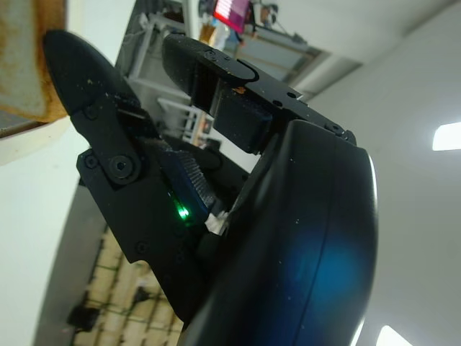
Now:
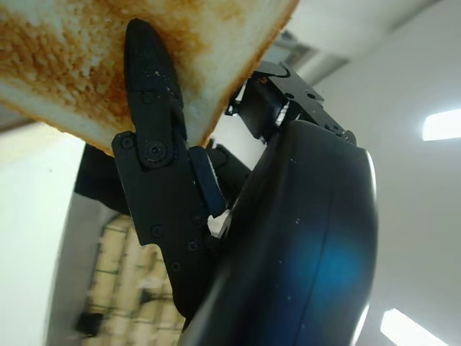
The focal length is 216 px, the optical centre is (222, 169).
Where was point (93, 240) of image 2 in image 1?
[96, 236]
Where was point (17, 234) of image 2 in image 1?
[22, 221]
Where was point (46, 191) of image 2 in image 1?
[51, 184]
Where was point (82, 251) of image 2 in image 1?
[87, 246]
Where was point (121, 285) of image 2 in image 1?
[119, 281]
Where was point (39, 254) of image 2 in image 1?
[42, 242]
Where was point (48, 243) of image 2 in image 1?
[51, 232]
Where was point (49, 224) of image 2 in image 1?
[52, 214]
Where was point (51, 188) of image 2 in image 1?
[56, 181]
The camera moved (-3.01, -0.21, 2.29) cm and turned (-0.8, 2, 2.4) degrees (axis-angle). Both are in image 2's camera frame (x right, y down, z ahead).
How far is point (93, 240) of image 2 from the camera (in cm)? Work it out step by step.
In image 1: (96, 236)
Lens distortion: small
With the camera's turn undone = (96, 236) rotated by (0.8, -2, -2.4) degrees = (89, 240)
Shift in x = 89 - 93 = -4 px, too small to triangulate
Depth by eye: about 197.8 cm
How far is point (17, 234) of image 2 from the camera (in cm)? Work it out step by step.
In image 1: (22, 221)
Lens distortion: small
With the camera's turn undone = (22, 221) rotated by (0.8, -2, -2.4) degrees = (11, 228)
Shift in x = 11 - 17 = -6 px, too small to triangulate
Depth by eye: about 28.9 cm
